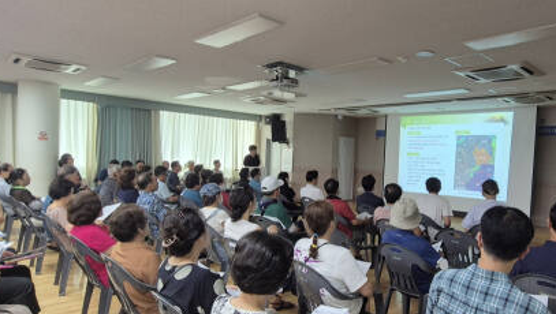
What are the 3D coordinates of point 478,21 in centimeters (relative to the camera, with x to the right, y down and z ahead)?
(170, -115, 289)

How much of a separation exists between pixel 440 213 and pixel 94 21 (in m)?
4.09

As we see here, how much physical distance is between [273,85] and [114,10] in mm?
2216

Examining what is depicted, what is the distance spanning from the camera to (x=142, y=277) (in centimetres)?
236

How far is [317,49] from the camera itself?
4.13 m

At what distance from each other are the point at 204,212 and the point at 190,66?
2.53 m

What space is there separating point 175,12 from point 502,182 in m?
7.04

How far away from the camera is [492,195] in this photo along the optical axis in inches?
151

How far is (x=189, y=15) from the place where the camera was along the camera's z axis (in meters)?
3.36

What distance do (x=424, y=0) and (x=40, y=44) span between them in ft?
14.7

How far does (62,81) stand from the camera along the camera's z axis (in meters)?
7.75

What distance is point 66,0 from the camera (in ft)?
10.8

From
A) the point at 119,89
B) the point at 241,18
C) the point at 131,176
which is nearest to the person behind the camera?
the point at 241,18

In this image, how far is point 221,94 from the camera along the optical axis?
8049 millimetres

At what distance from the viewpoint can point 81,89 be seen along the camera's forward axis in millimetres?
8773

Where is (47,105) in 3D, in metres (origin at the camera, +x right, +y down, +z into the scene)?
(-4.41, -0.98, 7.88)

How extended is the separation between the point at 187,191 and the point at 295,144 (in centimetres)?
656

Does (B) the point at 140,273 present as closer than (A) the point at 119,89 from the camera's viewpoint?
Yes

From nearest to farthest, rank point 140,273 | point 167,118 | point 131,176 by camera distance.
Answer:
point 140,273 < point 131,176 < point 167,118

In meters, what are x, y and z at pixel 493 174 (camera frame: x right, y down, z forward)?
(4.71, 0.37, 7.30)

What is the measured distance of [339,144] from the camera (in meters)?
11.1

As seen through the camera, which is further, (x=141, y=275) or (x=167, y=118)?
(x=167, y=118)

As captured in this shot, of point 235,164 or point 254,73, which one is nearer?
point 254,73
